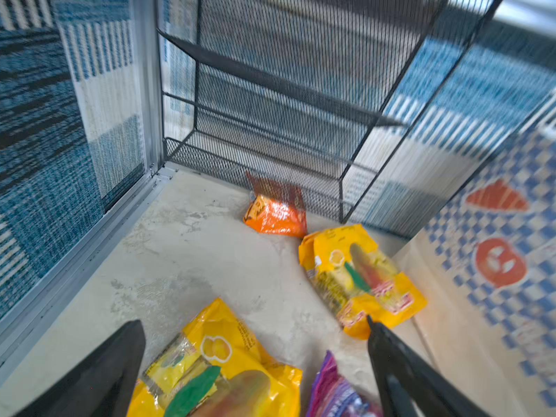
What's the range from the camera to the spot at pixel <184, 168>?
500 millimeters
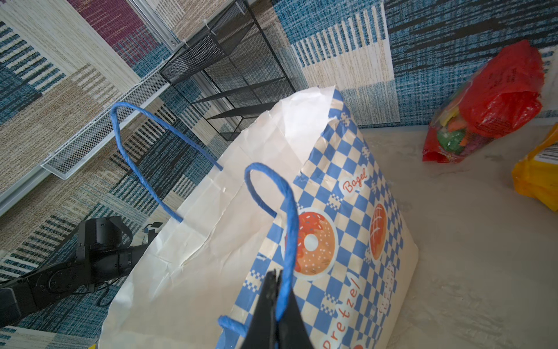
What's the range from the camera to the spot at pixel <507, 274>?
251 millimeters
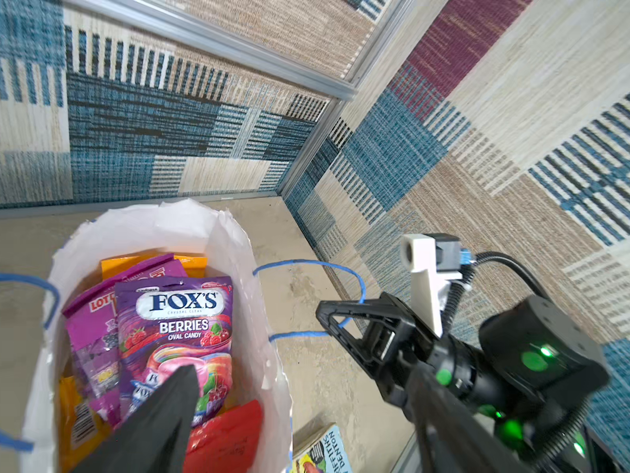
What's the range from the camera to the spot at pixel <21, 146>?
400 millimeters
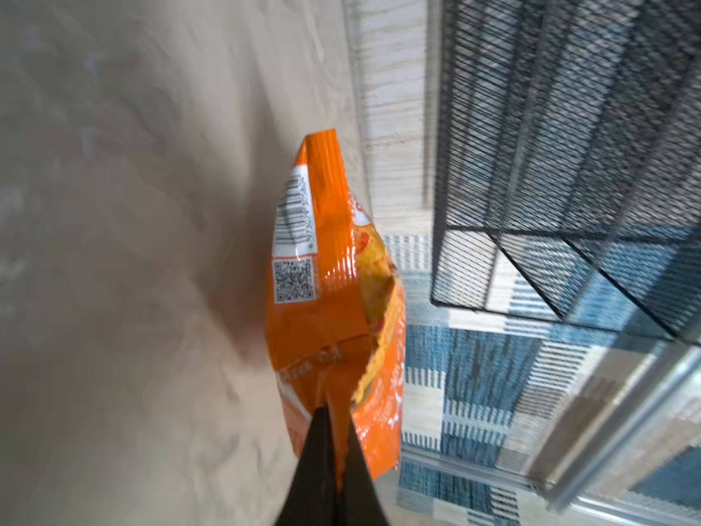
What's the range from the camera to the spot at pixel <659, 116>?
278 millimeters
